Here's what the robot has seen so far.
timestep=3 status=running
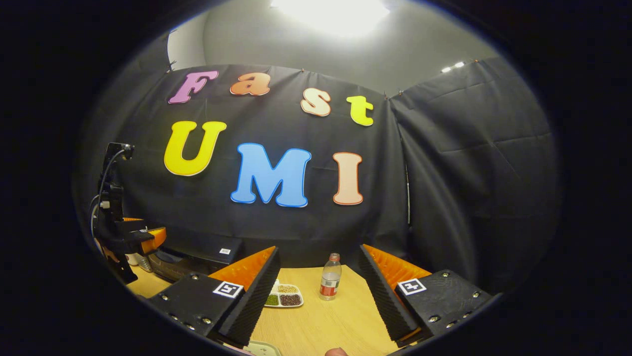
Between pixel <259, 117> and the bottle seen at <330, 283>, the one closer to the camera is the bottle seen at <330, 283>.
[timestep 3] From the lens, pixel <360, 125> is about 36.7 inches away.
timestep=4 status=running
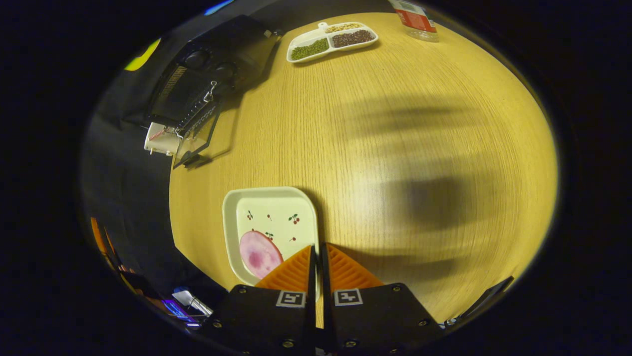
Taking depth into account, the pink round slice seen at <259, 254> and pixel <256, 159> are 5.6 inches apart.
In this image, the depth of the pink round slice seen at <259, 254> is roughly 6.8 inches.
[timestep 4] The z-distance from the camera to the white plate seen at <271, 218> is 6.8 inches.
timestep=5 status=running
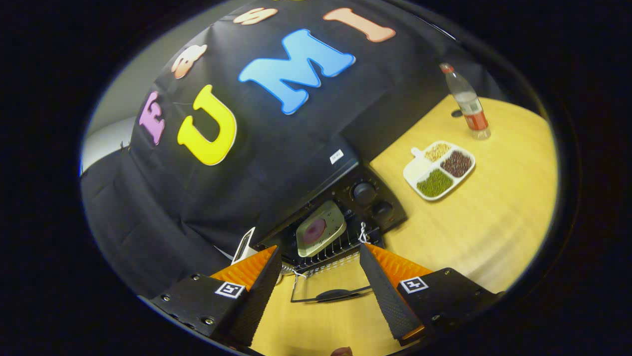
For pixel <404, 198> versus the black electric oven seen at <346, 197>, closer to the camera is the black electric oven seen at <346, 197>.
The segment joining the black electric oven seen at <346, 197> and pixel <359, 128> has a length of 13.6 inches.
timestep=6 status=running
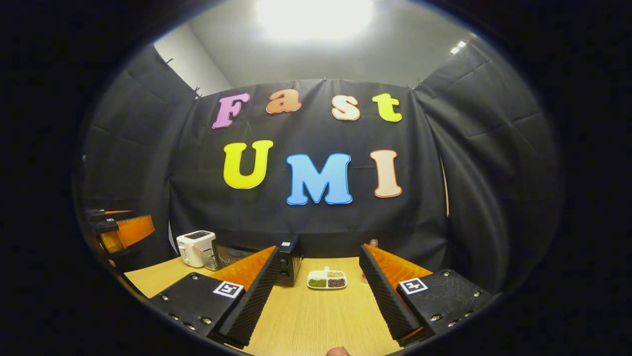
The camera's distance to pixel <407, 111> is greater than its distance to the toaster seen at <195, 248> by 17.9 inches.
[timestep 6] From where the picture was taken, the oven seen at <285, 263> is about 18.4 inches away.
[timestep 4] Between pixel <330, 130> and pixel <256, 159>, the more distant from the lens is pixel <256, 159>.
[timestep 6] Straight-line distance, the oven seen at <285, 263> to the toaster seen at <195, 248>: 16.4 inches.
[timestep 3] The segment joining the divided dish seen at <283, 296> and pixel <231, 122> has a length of 33.6 inches.
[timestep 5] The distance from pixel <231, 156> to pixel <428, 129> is 29.0 inches.
